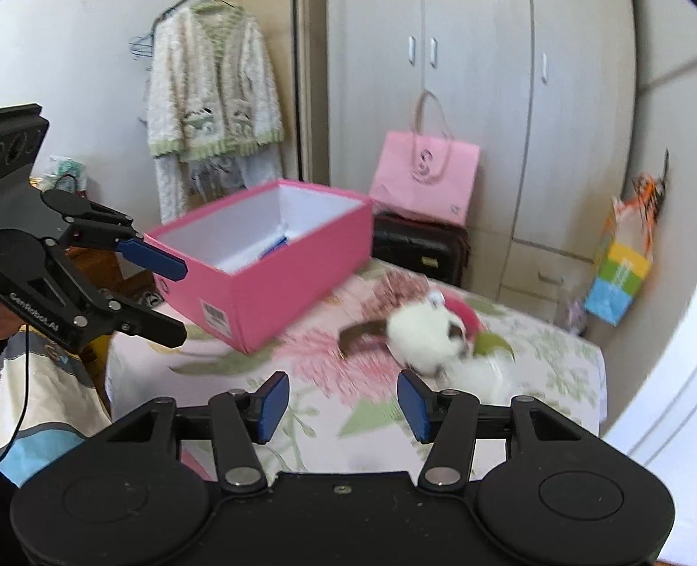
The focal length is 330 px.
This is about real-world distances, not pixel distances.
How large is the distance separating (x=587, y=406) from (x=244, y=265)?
54.1 cm

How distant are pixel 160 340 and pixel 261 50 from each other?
1349 mm

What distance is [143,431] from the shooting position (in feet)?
0.231

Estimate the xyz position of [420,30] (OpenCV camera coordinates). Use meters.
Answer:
(0.232, -0.816, 0.847)

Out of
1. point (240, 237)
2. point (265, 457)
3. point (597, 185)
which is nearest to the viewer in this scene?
point (265, 457)

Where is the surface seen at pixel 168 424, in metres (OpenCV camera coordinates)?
(-0.044, 0.034, 0.069)

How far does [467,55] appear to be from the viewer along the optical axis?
828 millimetres

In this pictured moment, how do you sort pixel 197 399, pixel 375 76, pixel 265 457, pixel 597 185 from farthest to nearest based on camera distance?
pixel 375 76, pixel 597 185, pixel 197 399, pixel 265 457

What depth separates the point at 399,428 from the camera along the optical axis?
29.5 centimetres

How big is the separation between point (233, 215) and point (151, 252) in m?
0.330

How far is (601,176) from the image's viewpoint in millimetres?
799

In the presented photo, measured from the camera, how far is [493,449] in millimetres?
267

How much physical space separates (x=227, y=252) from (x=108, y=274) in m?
1.022

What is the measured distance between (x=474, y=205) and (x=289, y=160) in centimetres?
83.4

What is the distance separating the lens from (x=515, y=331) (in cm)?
41.4

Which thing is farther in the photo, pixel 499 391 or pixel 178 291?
pixel 178 291

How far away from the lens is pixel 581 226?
905mm

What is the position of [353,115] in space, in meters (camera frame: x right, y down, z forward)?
(0.020, -0.597, 1.100)

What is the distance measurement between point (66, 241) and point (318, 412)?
0.264 meters

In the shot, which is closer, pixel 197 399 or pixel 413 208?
pixel 197 399

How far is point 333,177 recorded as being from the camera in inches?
49.50

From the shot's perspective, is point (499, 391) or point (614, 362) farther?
point (614, 362)

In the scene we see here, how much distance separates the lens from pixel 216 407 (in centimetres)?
8.3
